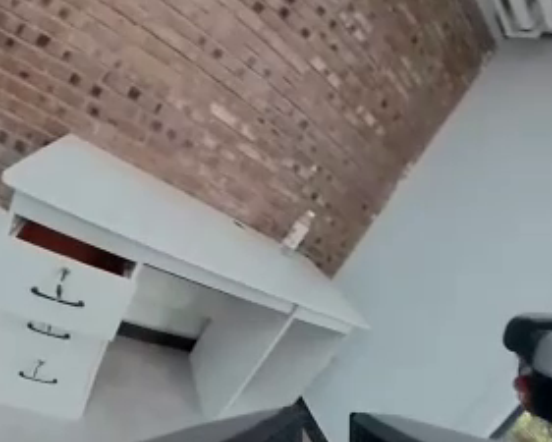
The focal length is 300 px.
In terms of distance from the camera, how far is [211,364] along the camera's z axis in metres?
1.258

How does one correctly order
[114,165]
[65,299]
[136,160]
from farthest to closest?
[136,160]
[114,165]
[65,299]

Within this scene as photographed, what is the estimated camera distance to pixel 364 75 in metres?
1.338

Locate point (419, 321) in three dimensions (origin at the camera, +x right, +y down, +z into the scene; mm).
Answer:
(659, 457, 1210)

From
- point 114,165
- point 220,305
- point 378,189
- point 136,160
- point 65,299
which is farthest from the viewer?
point 378,189

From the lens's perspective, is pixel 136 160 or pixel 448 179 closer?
pixel 136 160

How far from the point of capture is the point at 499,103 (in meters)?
1.368

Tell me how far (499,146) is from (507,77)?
54.0cm

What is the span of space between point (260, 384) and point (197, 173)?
0.959m

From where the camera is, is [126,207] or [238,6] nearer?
[126,207]

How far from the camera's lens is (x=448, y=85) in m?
1.517

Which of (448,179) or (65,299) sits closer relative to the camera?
(65,299)

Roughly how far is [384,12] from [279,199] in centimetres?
103.3

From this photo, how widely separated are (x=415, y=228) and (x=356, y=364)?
789 mm

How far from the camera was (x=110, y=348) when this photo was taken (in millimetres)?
1209

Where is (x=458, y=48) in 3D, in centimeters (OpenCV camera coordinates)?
(100.2, -105.4, 143.9)

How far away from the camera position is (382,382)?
1.204 meters

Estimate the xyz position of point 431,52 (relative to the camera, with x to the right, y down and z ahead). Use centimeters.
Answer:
(79.4, -95.2, 139.9)

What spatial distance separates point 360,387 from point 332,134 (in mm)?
1259

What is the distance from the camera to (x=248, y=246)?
1160mm

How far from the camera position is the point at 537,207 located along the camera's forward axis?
1003 millimetres

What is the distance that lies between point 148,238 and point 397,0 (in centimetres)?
151.2

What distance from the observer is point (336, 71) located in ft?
4.234
